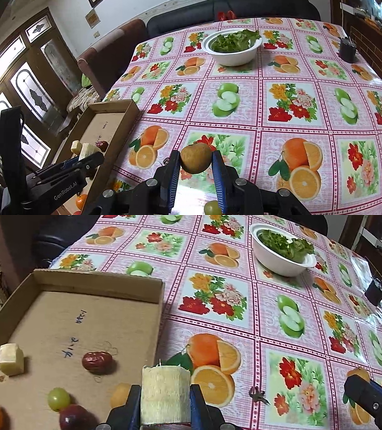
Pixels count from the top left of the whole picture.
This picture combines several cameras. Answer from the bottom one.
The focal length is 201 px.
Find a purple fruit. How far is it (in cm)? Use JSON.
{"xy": [73, 420], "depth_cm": 14.3}
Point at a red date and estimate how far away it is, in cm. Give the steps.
Pixel: (96, 362)
Edges: (98, 351), (98, 373)
Apparent span = 373 - 351 = 22 px
Actual span: about 2.2 cm
Depth = focal length * actual span / apparent span = 201 * 2.2 / 22 = 20.1 cm
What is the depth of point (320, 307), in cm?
28.0
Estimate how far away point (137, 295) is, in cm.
25.7
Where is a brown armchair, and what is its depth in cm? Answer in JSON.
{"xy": [25, 220], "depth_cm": 85.0}
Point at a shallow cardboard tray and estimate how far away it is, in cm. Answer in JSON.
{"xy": [96, 288], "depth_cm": 25.6}
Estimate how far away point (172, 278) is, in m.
0.30
